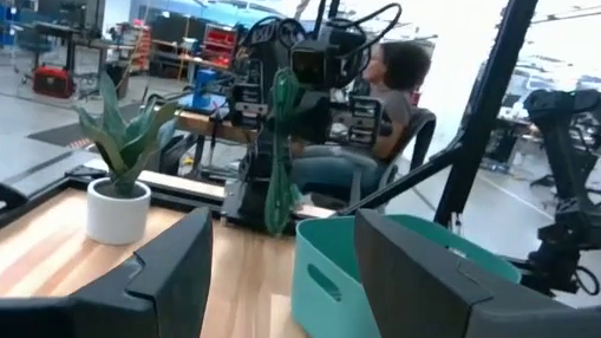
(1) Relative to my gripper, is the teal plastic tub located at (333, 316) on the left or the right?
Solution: Right
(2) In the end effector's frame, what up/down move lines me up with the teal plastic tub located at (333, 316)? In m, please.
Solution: 0.253 m down
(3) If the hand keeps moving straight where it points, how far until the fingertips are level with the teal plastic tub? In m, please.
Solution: About 0.246 m
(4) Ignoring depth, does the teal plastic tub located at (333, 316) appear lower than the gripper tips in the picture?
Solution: Yes
